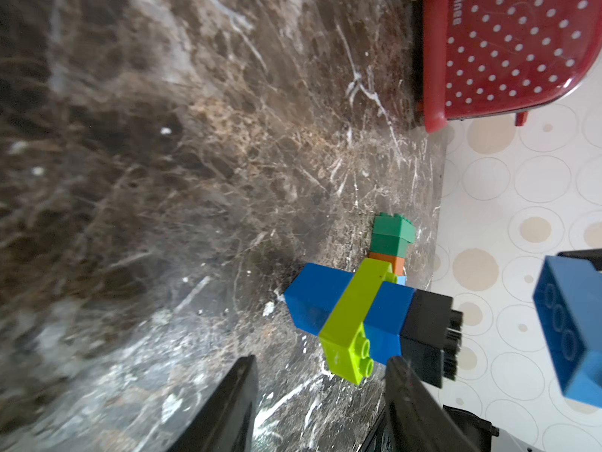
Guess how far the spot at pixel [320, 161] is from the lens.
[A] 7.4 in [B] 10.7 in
A

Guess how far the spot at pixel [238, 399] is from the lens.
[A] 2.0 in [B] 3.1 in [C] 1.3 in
B

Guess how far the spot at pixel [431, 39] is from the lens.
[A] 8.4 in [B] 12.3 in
B

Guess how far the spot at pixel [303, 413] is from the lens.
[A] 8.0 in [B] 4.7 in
A

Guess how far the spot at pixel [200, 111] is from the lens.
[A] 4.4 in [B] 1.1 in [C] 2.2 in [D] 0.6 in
A

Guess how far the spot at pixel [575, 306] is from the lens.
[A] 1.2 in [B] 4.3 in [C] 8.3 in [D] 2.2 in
B

